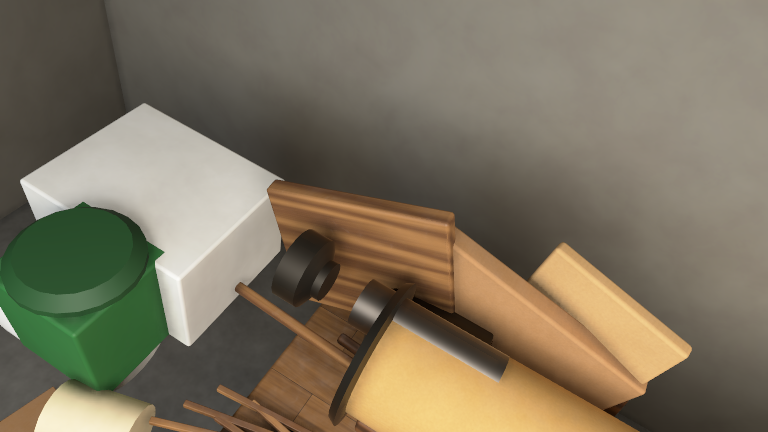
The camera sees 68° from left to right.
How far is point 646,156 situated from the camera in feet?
6.141

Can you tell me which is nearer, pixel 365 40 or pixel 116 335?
pixel 116 335

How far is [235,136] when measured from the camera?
2892 mm

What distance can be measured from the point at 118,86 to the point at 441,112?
194.1 cm

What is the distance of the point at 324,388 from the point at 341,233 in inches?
20.63

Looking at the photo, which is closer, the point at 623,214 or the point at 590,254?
the point at 623,214

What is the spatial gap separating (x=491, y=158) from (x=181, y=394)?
5.348 ft

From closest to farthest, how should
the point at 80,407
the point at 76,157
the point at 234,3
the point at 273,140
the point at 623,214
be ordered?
1. the point at 80,407
2. the point at 76,157
3. the point at 623,214
4. the point at 234,3
5. the point at 273,140

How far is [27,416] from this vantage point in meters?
2.247

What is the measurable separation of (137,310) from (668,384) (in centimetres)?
217.0

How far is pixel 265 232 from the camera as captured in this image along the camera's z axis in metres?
1.744

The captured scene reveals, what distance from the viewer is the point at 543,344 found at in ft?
4.472

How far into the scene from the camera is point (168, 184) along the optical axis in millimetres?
1596

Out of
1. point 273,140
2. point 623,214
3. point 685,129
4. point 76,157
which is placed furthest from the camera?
point 273,140

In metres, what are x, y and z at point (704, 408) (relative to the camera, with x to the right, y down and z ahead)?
(1.375, 0.826, 2.436)

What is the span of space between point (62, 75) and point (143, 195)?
5.302 feet

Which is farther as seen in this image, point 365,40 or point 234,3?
point 234,3

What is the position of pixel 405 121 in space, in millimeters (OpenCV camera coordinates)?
(87, -380, 2284)

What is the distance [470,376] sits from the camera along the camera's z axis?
119.1 cm

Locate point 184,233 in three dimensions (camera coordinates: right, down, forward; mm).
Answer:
(-526, 46, 1496)

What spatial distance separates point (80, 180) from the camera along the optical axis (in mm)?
1551

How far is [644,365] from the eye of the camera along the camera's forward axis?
4.177ft

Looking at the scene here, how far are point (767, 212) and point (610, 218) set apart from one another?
0.480 metres
